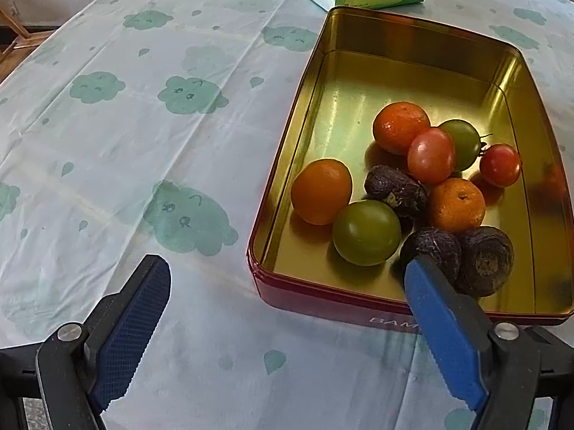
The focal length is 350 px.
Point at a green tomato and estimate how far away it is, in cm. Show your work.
Pixel: (367, 226)
Opposite edges: (332, 232), (401, 232)
Span in pixels = 401 − 332 = 69 px
Actual span ≈ 3.7 cm
Distance = focal length × actual span / span in pixels = 350 × 3.7 / 69 = 18.8 cm
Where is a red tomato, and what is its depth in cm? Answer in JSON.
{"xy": [430, 155], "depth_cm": 19.6}
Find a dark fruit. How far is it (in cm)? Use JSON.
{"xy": [487, 255], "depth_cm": 16.9}
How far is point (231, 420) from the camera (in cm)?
14.5
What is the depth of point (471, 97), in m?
0.282
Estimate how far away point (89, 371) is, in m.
0.060
